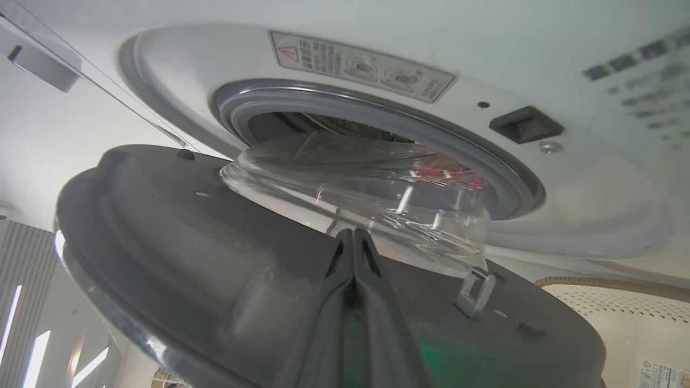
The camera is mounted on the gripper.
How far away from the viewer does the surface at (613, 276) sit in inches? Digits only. 13.6
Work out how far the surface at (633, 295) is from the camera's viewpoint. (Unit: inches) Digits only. 13.1
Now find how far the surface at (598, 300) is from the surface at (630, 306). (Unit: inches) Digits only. 1.8
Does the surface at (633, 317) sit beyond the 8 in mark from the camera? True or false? True
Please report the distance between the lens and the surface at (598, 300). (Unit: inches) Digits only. 14.4
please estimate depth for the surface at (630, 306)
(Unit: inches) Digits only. 14.1
